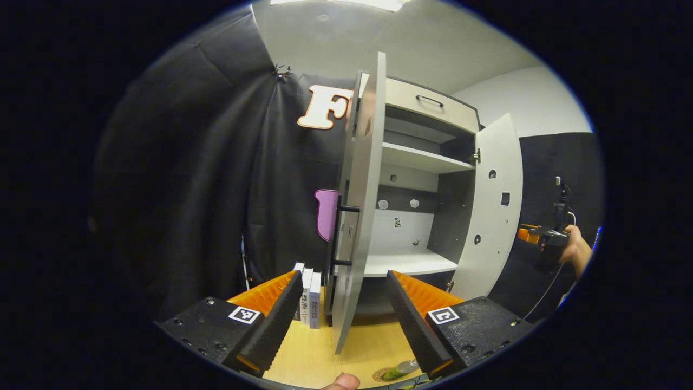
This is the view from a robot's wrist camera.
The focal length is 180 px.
(1) What's the z-distance of the surface at <269, 287> from the camera?
A. 10.0 cm
B. 40.6 cm
C. 25.4 cm
D. 15.9 cm
Solution: A
(2) Say the depth of the surface at <258, 222>.
A. 92.5 cm
B. 60.7 cm
C. 39.8 cm
D. 141.0 cm
Solution: B
(3) Depth reading at the surface at <305, 134>?
A. 64.4 cm
B. 159.7 cm
C. 101.4 cm
Solution: A
(4) Compute the norm of the vector from the surface at <258, 222> to the surface at <230, 275>.
A. 9.0 cm
B. 26.8 cm
C. 5.2 cm
D. 15.6 cm
Solution: B
(5) Tell me the depth offset from the surface at <226, 95> to the surface at <271, 235>.
A. 53.7 cm
B. 26.4 cm
Solution: B
(6) camera to the surface at <230, 275> distance pls
A. 47.3 cm
B. 274.0 cm
C. 84.9 cm
D. 152.6 cm
Solution: A
(7) Please report the distance between the lens and the surface at <255, 88>.
A. 85.6 cm
B. 48.9 cm
Solution: B
